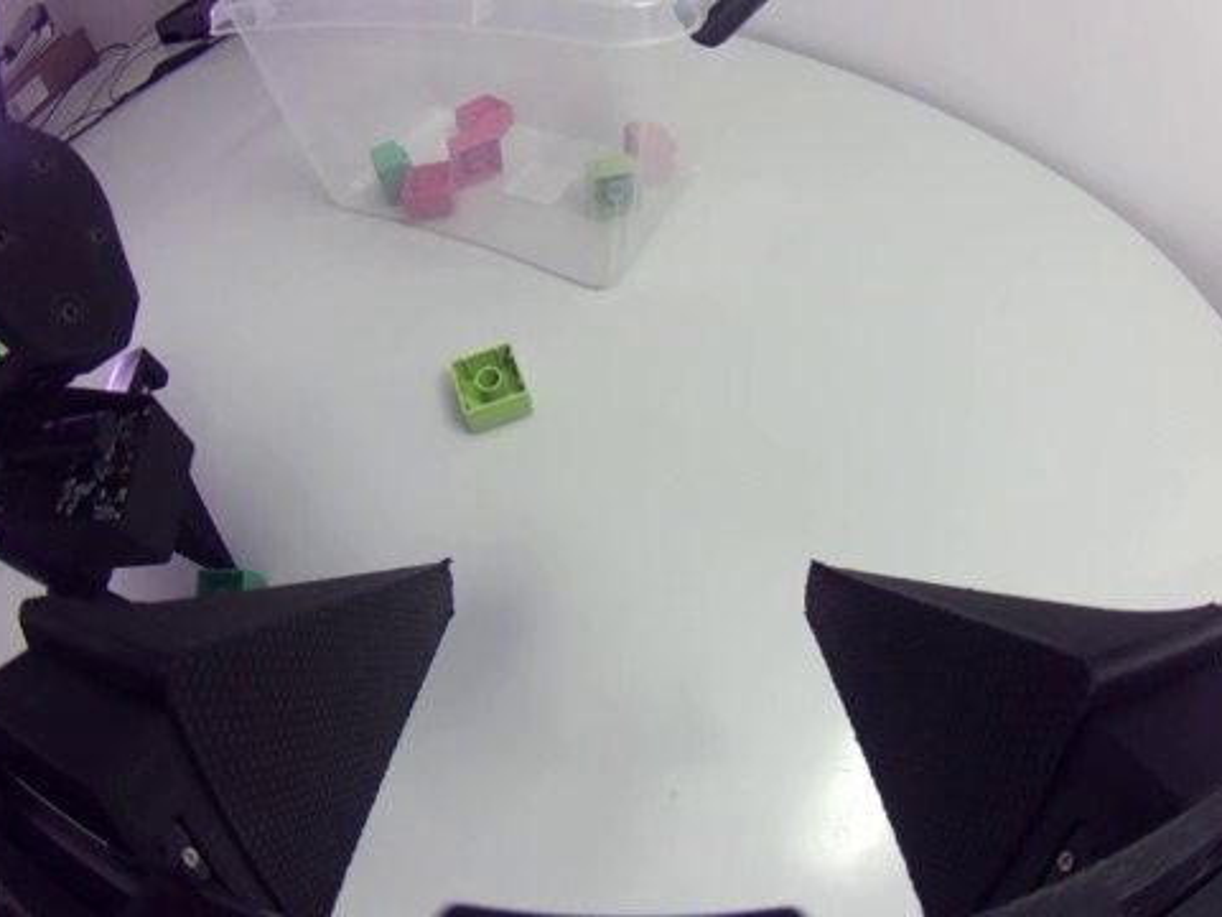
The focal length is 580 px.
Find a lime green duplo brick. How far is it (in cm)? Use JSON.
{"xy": [487, 378], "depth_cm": 27.1}
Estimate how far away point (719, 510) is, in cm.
26.1
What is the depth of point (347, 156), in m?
0.29
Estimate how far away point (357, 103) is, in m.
0.24
